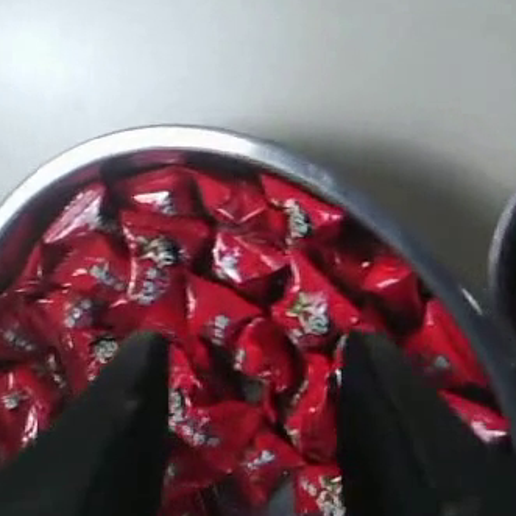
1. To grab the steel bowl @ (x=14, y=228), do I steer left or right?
left
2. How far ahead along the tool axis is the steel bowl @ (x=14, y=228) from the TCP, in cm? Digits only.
16.2
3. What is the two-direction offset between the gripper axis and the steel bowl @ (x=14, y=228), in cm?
8.9 left, 4.5 down
